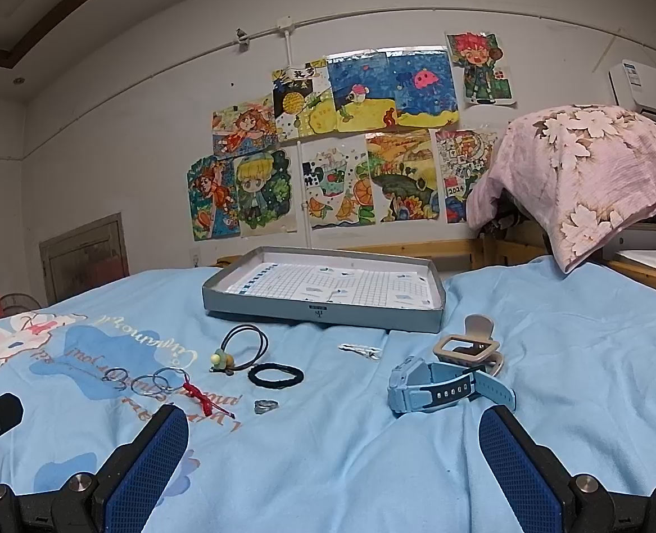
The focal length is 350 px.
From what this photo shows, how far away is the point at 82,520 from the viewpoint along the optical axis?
43 mm

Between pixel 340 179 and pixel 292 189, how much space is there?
20.3 centimetres

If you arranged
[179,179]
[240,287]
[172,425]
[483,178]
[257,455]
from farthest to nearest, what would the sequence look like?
[179,179] → [483,178] → [240,287] → [257,455] → [172,425]

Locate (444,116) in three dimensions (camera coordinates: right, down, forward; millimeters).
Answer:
(456, -609, 1238)

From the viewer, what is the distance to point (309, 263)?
69.5 cm

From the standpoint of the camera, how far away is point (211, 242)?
1.508 metres

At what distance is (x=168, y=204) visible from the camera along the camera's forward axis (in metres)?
1.534

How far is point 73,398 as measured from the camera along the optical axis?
0.255 meters

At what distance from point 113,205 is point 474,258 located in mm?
1782

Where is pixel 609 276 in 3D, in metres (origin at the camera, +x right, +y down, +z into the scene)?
(0.404, -0.001, 0.378)

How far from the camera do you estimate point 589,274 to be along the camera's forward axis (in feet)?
1.326

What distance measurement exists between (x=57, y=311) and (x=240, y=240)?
991 mm

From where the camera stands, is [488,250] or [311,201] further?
[311,201]

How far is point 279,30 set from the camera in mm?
1306

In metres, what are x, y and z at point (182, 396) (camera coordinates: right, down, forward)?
(-0.143, 0.123, 0.300)

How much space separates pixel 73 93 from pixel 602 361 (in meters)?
2.675

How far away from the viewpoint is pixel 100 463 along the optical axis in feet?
0.607

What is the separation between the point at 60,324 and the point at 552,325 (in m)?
0.661

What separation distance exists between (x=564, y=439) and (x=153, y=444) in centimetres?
20.8

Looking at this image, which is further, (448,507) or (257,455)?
(257,455)

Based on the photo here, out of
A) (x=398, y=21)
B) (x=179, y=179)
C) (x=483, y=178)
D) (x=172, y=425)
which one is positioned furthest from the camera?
(x=179, y=179)

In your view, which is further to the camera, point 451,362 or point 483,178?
point 483,178

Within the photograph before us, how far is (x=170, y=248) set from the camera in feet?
5.124
